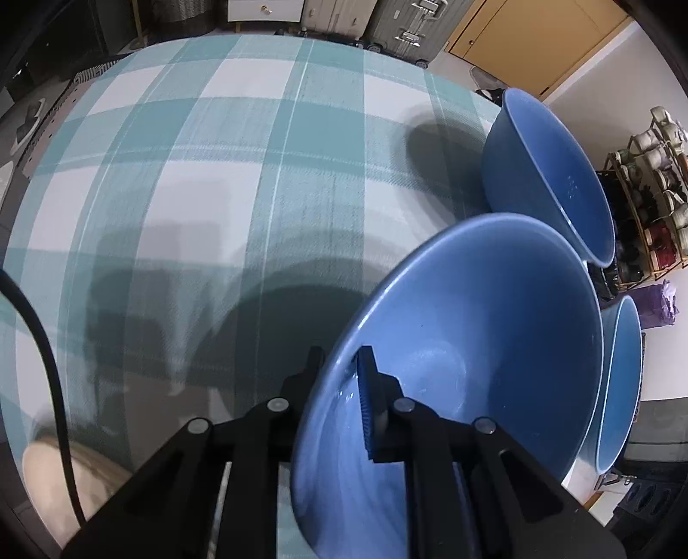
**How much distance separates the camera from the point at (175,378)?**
4.9 inches or so.

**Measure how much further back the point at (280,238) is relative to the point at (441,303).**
Roughly 1.4 inches.

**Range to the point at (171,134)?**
Maybe 6.0 inches.

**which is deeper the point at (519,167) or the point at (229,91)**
Looks like the point at (229,91).

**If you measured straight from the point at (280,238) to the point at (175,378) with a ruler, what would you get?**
I get 4.2 inches.

